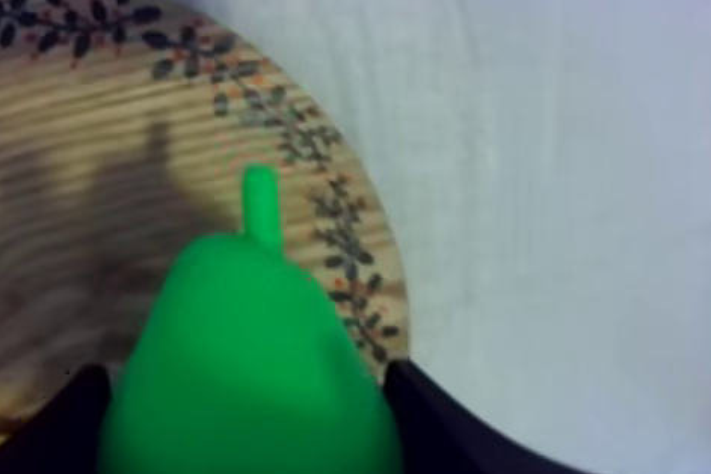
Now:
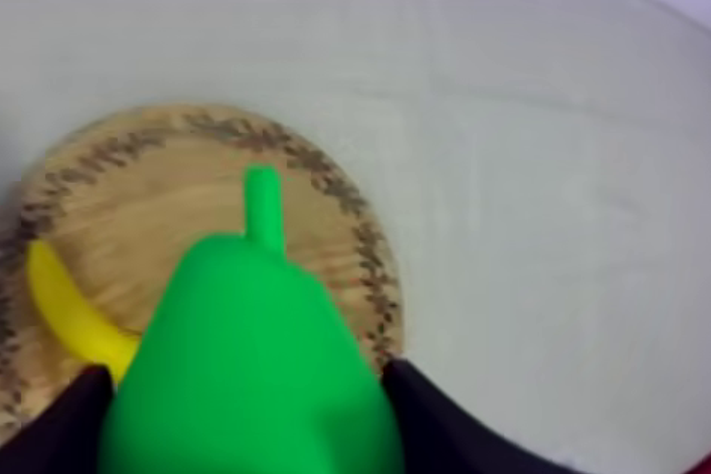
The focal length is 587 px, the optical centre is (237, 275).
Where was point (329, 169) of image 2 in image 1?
[255, 73]
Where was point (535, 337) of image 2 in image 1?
[616, 336]
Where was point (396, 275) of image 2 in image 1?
[394, 272]
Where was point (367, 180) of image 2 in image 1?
[337, 86]
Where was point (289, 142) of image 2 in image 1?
[154, 23]
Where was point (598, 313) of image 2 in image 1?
[699, 286]
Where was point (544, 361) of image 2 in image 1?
[624, 369]
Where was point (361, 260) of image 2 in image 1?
[324, 251]
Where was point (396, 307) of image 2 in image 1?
[393, 331]
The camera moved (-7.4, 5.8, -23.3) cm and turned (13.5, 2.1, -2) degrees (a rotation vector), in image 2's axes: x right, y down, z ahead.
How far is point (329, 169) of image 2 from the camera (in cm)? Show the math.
Same point in image 1: (255, 73)
Lens distortion: too large to triangulate
Estimated depth ≈ 45.2 cm
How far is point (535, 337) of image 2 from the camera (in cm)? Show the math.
Same point in image 1: (616, 336)
Lens distortion: too large to triangulate
Estimated depth ≈ 54.0 cm
